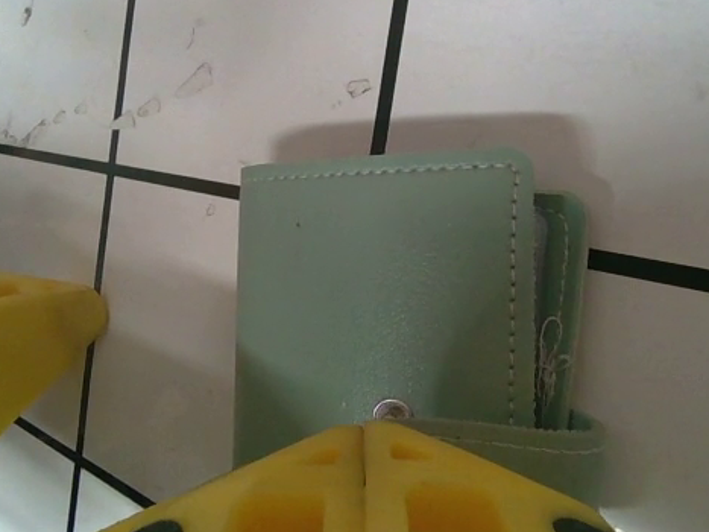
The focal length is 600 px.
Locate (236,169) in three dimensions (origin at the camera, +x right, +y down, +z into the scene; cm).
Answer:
(-3.3, -2.7, 16.4)

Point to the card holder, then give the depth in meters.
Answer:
(381, 306), 0.116 meters

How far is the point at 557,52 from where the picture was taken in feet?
0.384

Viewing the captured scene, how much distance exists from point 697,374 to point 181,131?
0.144 metres

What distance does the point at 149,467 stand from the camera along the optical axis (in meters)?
0.188

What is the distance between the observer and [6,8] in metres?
0.227

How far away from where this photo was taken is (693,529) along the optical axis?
108mm

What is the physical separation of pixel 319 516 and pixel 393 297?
0.051 metres

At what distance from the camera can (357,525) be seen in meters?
0.064

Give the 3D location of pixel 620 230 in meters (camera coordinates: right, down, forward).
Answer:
(0.050, -0.007, 0.113)

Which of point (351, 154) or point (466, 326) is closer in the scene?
point (466, 326)

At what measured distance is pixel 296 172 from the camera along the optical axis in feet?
0.417

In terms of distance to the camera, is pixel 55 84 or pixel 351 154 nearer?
pixel 351 154

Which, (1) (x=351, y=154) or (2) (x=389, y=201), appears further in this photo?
(1) (x=351, y=154)

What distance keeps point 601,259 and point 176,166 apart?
12.1 centimetres

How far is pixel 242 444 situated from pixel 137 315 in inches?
2.70

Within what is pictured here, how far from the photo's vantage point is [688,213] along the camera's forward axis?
0.106 m

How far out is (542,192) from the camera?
0.388 ft
